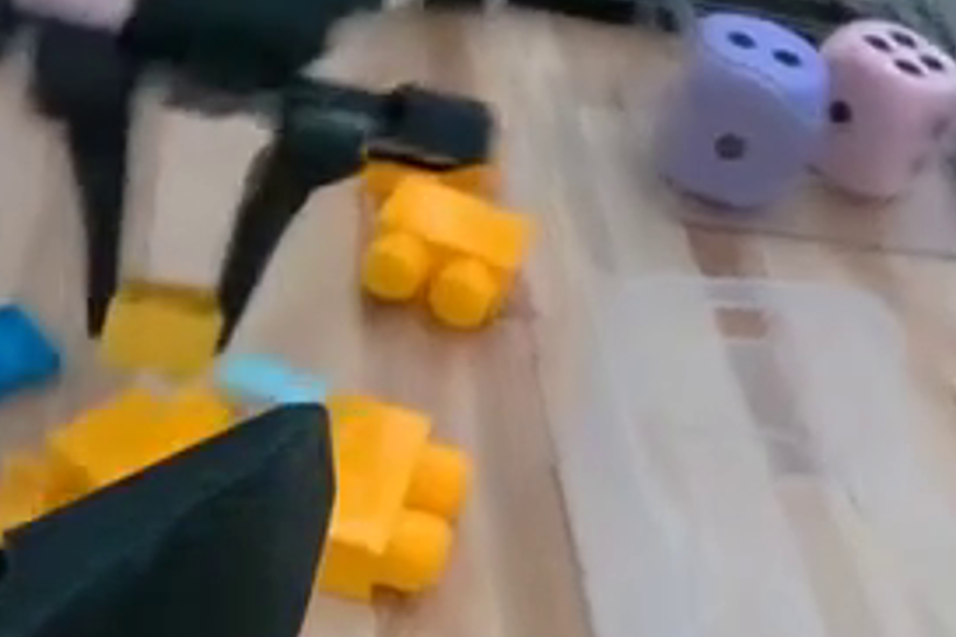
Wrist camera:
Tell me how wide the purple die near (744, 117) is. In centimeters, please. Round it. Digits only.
8
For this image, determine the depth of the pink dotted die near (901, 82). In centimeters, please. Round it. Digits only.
65
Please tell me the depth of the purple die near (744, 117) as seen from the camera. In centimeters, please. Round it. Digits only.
61
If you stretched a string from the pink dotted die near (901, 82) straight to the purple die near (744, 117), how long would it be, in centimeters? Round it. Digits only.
11
